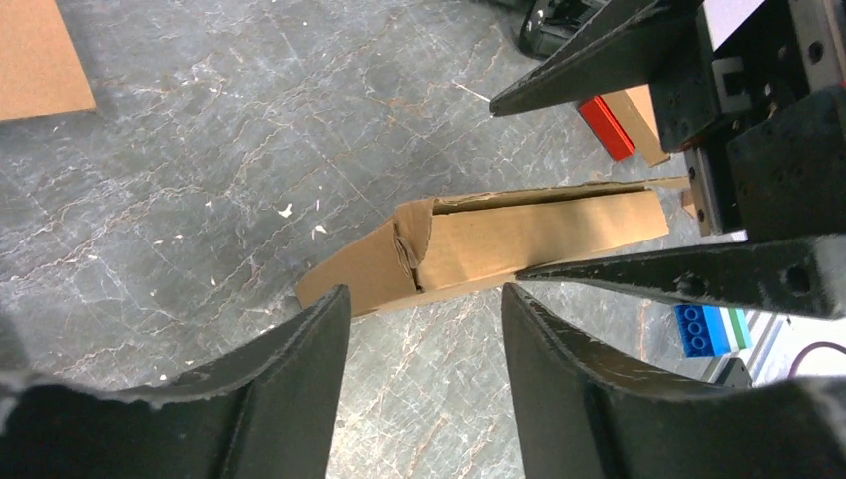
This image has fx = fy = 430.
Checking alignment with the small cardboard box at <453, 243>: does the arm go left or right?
Right.
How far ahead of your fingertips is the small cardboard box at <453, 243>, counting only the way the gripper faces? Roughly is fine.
Roughly 3 centimeters.
